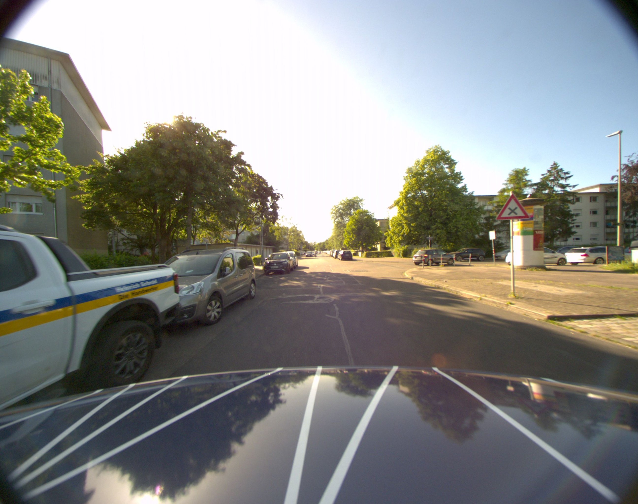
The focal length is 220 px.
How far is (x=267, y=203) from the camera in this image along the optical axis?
1007 inches

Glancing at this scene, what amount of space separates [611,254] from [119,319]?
77.2ft

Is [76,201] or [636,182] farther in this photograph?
[636,182]

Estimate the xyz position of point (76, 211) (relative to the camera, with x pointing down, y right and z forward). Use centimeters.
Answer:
(-354, -2002, 1838)

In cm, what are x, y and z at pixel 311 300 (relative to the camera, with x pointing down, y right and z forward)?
(159, -31, 779)

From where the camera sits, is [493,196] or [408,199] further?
[493,196]

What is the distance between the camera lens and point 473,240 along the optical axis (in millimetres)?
38775

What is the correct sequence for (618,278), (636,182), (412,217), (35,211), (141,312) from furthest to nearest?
1. (636,182)
2. (412,217)
3. (35,211)
4. (618,278)
5. (141,312)

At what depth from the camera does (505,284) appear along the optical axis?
8801 mm

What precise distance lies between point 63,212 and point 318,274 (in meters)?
19.6

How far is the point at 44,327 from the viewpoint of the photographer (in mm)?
1893

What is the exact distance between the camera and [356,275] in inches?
562

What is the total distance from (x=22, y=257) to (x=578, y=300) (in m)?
10.6

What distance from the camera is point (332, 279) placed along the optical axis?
12.6 metres

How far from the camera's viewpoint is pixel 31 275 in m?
1.95

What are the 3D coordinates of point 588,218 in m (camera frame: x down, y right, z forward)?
(-7.47, 55.92, 46.78)

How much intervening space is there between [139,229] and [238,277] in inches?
1109

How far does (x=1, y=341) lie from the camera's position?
1.62m

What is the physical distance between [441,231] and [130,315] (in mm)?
34331

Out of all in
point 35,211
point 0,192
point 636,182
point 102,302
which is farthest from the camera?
point 636,182

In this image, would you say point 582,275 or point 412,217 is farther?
point 412,217

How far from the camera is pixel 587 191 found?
46068 mm

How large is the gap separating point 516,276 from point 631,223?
6099 cm
